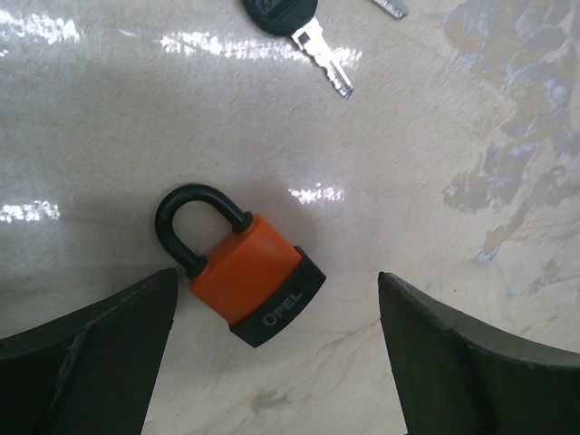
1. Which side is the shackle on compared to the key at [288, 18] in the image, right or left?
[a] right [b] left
[b]
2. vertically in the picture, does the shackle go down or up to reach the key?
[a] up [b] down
[a]
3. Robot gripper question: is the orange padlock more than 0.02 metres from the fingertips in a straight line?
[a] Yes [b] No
[b]
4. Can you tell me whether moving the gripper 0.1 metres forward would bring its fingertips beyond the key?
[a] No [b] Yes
[b]
